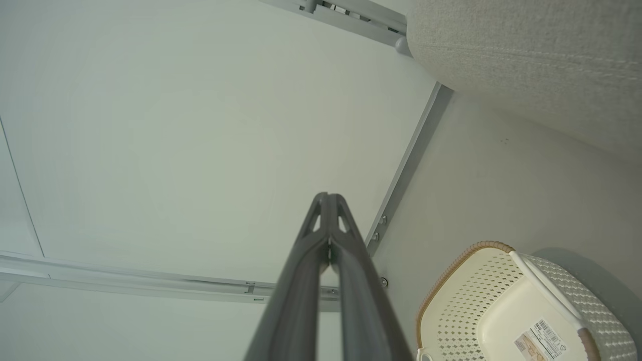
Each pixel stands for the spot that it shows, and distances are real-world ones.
distance from the spot at [156, 132] to the spot at [144, 239] - 392 millimetres
camera-to-spot at [144, 239] distance - 818 millimetres
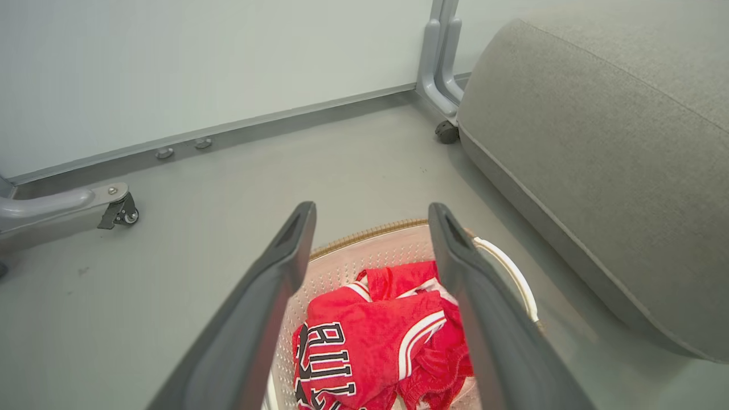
distance from the spot at [199, 217] to the spot at [183, 86] - 251 millimetres
camera-to-spot at [199, 217] distance - 538 millimetres
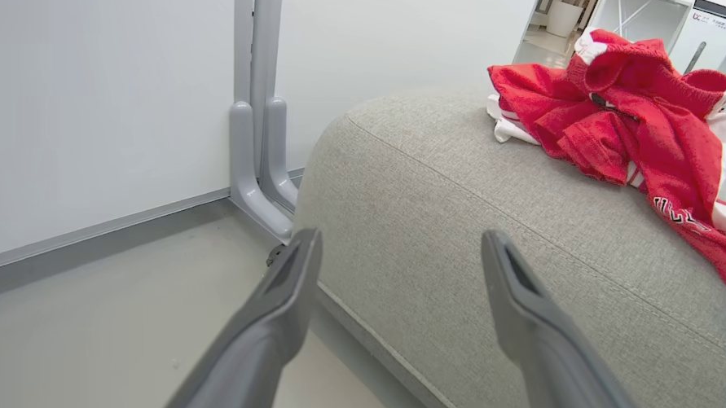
distance from the spot at [696, 261] to the spot at [358, 25] - 640 millimetres
camera-to-spot at [323, 403] distance - 491 millimetres
